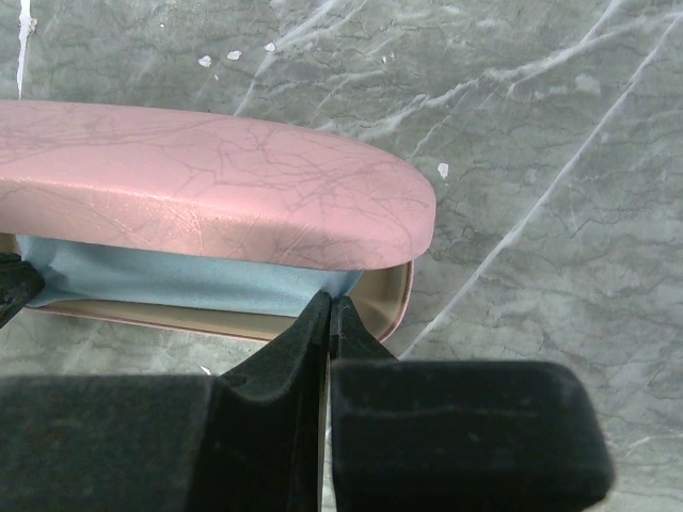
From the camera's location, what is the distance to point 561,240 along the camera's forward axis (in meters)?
0.149

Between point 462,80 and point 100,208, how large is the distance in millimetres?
118

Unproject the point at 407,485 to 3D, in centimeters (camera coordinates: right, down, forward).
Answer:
(0.4, 1.8, 3.1)

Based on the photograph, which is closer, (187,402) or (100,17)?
(187,402)

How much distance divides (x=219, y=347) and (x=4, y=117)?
107 mm

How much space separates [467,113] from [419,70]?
2.2 cm

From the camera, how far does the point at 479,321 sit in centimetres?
15.8

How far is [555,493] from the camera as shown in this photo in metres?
0.032

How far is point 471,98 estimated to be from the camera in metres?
0.143

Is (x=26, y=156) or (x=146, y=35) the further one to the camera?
(x=146, y=35)

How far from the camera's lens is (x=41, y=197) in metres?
0.077

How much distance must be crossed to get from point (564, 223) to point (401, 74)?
0.255ft

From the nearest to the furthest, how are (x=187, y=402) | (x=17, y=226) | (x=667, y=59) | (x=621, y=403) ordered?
(x=187, y=402) → (x=17, y=226) → (x=667, y=59) → (x=621, y=403)

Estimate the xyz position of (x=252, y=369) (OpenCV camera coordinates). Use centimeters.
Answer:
(-1.8, 2.2, 7.9)

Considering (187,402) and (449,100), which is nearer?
(187,402)

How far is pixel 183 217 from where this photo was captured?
0.081 meters

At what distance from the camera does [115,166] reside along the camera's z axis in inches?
3.11

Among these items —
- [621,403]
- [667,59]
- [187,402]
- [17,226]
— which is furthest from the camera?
[621,403]

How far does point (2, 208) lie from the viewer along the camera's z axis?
7.8cm

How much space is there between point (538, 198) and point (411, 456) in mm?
136

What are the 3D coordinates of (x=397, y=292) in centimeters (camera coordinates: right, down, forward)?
(1.7, 1.4, 15.0)

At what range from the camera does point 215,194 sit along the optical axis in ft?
0.267

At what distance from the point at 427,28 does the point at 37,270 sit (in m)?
0.166
